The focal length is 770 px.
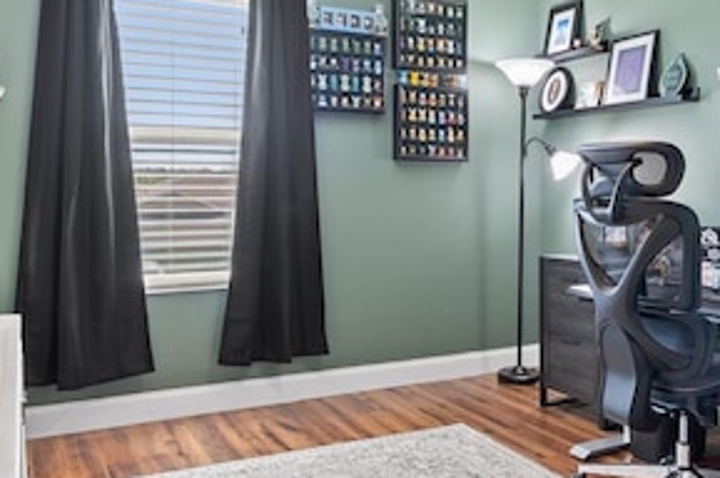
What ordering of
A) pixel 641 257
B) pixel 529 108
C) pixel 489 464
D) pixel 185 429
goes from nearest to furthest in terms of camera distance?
pixel 641 257 → pixel 489 464 → pixel 185 429 → pixel 529 108

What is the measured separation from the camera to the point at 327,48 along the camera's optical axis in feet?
13.7

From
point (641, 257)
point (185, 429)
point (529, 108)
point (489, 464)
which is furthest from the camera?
point (529, 108)

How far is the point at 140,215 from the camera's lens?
3.94 m

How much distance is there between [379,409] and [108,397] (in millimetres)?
1312

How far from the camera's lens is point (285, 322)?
4.07 meters

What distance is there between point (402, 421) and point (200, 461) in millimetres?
973

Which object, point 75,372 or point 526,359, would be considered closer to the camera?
point 75,372

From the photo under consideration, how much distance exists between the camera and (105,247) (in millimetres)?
3717

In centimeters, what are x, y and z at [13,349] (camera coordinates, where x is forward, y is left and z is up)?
(214, 88, -28)

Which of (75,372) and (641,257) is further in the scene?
(75,372)

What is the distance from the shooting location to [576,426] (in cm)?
362

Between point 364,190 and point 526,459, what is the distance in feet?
5.90

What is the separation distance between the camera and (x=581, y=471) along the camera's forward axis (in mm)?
2788

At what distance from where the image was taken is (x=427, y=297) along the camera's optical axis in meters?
4.58

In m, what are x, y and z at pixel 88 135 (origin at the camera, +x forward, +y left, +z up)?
(3.68, 1.23, 0.49)

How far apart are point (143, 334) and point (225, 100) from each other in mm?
1235

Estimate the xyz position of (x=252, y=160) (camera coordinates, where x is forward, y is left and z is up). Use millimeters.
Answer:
(3986, 528, 413)

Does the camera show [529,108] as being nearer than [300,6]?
No

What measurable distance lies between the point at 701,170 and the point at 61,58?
121 inches

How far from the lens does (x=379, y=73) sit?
14.1 ft

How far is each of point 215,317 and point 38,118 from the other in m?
1.28

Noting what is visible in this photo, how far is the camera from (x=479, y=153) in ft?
15.4
